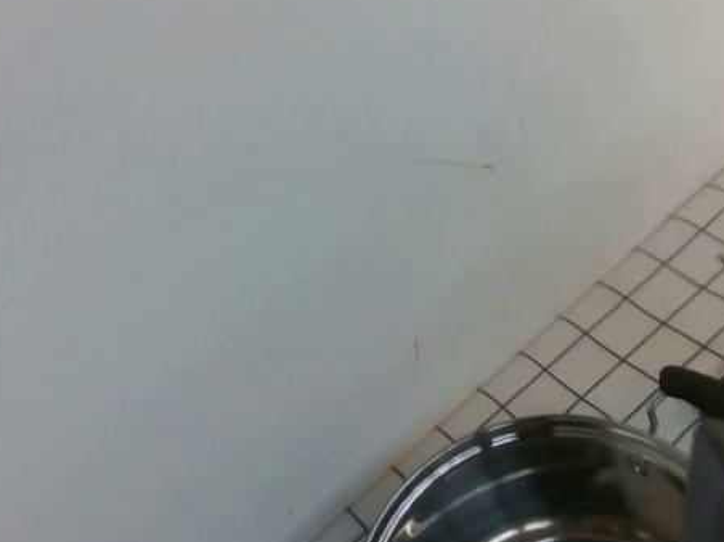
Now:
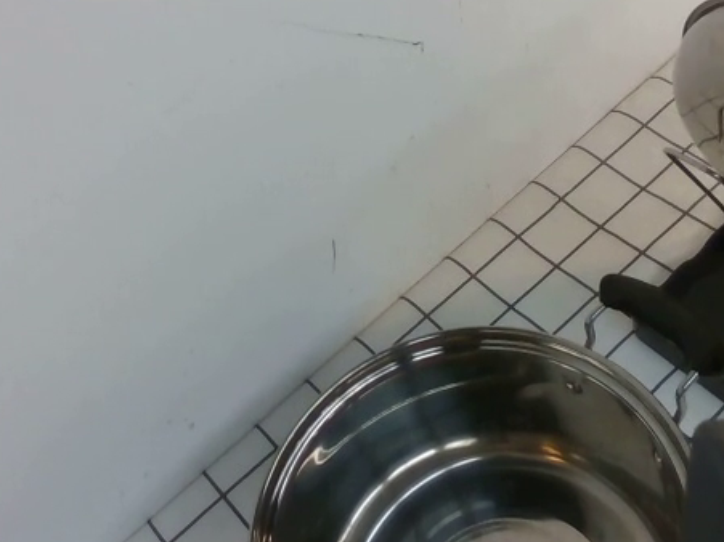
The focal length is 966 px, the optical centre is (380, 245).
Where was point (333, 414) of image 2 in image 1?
[422, 492]
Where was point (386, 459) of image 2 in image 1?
[470, 537]
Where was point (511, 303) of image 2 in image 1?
[581, 395]
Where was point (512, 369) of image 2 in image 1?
[583, 455]
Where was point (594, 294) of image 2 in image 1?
[658, 384]
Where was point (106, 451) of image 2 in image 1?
[217, 530]
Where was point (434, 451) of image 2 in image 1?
[514, 532]
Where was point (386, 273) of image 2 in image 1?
[464, 367]
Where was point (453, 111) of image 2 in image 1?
[523, 220]
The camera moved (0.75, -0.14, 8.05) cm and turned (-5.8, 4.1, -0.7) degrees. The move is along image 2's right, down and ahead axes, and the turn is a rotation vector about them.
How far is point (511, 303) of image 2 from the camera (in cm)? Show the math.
Same point in image 1: (581, 395)
Lens distortion: small
With the camera's turn undone = (581, 395) rotated by (5.8, -4.1, 0.7) degrees = (507, 297)
Shift in y = 297 − 303 = -6 px, too small to triangulate
Estimated depth ≈ 73.1 cm
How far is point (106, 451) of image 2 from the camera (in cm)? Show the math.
Same point in image 1: (217, 530)
Lens distortion: small
With the camera's turn undone = (217, 530) rotated by (5.8, -4.1, 0.7) degrees = (147, 427)
Shift in x = 147 − 106 = 41 px
Pixels from centre = 147 − 380 = -233 px
Depth = (focal length × move right − pixels from centre × move ahead) / shift = (966 × 0.75 − (-233) × 8.05) / 41 = (724.5 − (-1875.65)) / 41 = 2600.15 / 41 = 63.4 cm
